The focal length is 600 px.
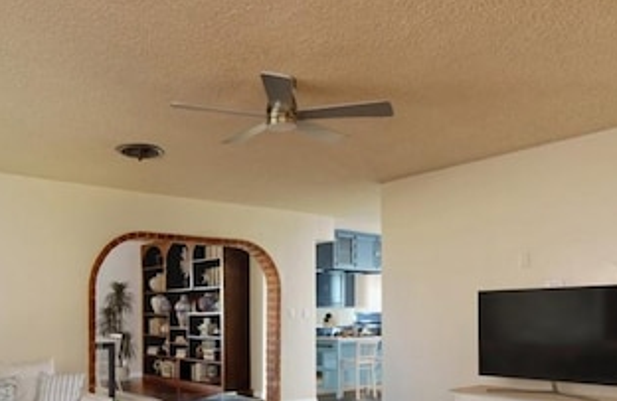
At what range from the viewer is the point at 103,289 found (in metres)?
10.2

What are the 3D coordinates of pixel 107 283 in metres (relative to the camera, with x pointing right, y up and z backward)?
(-3.55, -1.47, -10.29)

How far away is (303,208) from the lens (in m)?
7.70

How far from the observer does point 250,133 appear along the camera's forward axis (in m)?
3.42

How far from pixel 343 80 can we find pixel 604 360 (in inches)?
108

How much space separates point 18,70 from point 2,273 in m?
2.92

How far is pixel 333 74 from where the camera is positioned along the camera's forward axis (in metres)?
3.43

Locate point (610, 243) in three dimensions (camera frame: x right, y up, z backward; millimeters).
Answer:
(2229, -346, -4664)

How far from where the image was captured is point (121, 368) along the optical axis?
10010 millimetres

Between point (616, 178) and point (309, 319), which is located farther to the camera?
point (309, 319)

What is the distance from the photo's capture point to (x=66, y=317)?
19.1 ft

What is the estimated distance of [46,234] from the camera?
584 centimetres

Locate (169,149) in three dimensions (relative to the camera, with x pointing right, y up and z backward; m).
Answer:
(-1.14, 0.40, -4.90)

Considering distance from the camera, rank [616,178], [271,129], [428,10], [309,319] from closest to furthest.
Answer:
[428,10], [271,129], [616,178], [309,319]

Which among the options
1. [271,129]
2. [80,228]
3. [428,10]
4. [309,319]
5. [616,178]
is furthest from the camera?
[309,319]

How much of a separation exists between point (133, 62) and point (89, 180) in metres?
3.08

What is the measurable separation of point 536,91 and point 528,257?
1734mm

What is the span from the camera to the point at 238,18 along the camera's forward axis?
9.21 feet

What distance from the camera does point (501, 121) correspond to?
4.44 metres

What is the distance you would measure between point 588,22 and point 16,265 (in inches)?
198

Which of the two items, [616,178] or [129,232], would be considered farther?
[129,232]

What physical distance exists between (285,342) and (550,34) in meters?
5.43
